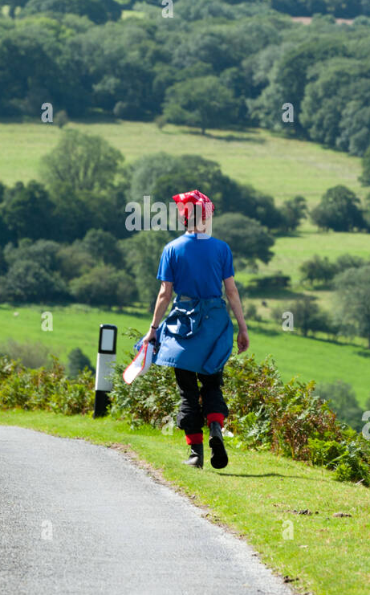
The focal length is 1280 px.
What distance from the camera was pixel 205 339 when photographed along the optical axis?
11.1 metres

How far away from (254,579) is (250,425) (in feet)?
23.1

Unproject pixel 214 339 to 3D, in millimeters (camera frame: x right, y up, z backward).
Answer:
(258, -363, -11116)

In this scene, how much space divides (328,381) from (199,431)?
6826cm

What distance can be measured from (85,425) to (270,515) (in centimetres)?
751

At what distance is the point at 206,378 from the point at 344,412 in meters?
58.0

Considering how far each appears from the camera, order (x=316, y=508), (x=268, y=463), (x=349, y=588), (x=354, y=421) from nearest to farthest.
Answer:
1. (x=349, y=588)
2. (x=316, y=508)
3. (x=268, y=463)
4. (x=354, y=421)

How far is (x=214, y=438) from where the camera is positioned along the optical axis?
11481 millimetres

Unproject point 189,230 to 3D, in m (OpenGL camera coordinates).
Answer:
(0.04, 0.58, -11.14)

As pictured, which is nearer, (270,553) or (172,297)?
(270,553)

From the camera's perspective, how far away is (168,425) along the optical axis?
15.7 m

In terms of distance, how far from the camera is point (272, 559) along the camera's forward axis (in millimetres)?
8365

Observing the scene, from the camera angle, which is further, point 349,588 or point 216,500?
point 216,500

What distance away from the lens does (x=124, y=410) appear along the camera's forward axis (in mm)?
16878

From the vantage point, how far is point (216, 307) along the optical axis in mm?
11169

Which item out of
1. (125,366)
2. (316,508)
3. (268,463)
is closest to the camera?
(316,508)

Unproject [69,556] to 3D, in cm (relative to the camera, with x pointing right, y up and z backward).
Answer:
(-74, -165, -819)

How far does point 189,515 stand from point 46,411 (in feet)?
35.2

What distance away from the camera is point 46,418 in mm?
18701

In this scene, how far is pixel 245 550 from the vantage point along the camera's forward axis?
864 centimetres

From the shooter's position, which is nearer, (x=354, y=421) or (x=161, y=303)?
(x=161, y=303)

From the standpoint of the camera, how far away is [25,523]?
9303 millimetres

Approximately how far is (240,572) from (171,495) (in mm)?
2961
